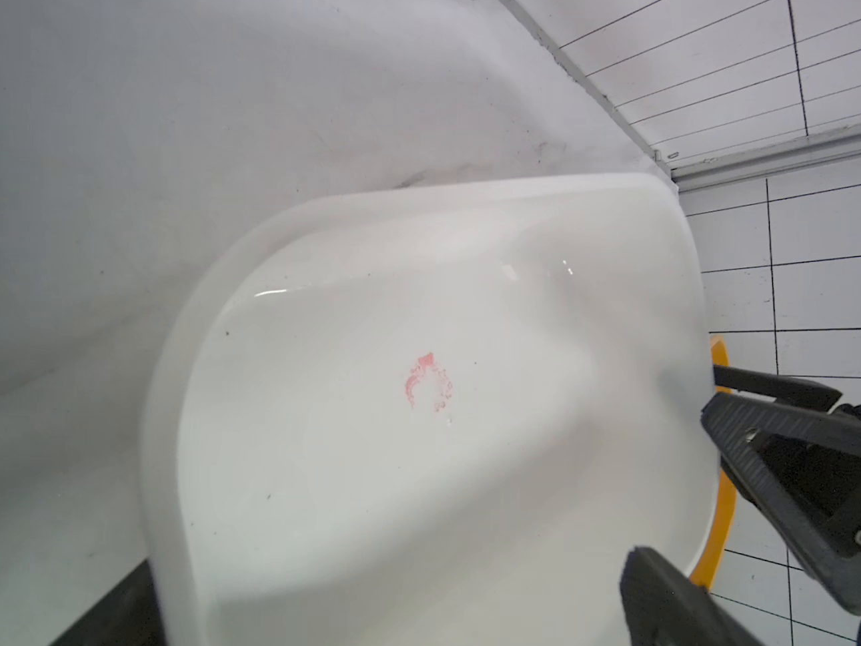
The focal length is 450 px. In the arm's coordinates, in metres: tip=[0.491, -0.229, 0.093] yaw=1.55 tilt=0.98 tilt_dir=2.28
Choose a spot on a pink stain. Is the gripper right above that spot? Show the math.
Pink stain: at (427, 366)
Going straight down, the gripper lands at: (236, 505)
Error right in the image ~ 0.082 m
Error up in the image ~ 0.041 m
Image right, in the arm's axes = (cos(yaw), sin(yaw)) = (cos(1.55), sin(1.55)) = (0.021, 1.000)
Image up, in the arm's axes = (-sin(yaw), cos(yaw)) = (-1.000, 0.021)
Move = error right * image right + error up * image up = 0.082 * (0.021, 1.000) + 0.041 * (-1.000, 0.021) = (-0.039, 0.083) m
Goal = tip + move = (0.491, -0.229) + (-0.039, 0.083) = (0.452, -0.146) m
Length of the move = sqrt((-0.039)**2 + 0.083**2) = 0.092 m
Lined up (within 0.02 m)? 0.092 >= 0.02, so no
